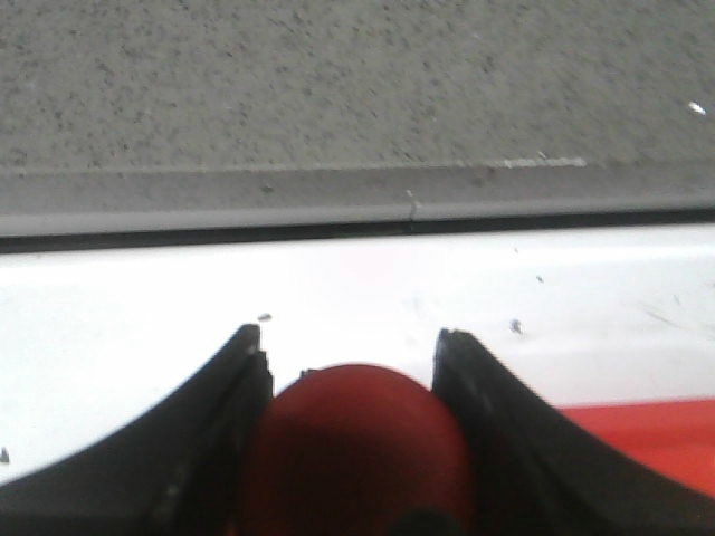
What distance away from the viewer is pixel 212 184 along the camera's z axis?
25.3 cm

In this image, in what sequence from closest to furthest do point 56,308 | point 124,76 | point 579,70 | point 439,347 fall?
1. point 439,347
2. point 124,76
3. point 579,70
4. point 56,308

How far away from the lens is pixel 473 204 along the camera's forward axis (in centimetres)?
30.7

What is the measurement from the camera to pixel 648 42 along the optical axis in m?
0.289

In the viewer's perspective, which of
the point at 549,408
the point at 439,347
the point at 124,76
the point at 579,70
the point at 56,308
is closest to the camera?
the point at 549,408

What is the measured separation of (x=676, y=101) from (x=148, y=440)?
0.953 ft

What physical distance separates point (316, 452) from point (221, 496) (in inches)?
0.64

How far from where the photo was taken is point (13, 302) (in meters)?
0.309

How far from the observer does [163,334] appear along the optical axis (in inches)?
12.09

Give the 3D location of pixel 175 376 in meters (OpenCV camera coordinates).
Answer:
(-0.099, 0.072, 0.298)

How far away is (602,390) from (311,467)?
26.2cm

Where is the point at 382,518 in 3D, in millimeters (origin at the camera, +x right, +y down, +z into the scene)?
(4, 44, 88)

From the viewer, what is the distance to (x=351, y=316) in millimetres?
319

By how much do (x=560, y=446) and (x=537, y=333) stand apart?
10.10 inches

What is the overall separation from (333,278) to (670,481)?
26.5cm

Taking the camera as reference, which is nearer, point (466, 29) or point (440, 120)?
point (440, 120)

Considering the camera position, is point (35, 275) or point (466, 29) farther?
point (35, 275)

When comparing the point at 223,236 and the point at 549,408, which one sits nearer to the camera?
the point at 549,408

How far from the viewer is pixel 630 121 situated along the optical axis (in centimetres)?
26.8

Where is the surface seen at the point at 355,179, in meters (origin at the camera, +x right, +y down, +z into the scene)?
(-0.001, -0.030, 0.257)

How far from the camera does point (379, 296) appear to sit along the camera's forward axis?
1.066 feet

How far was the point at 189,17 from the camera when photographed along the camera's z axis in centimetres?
27.4

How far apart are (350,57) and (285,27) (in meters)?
0.037
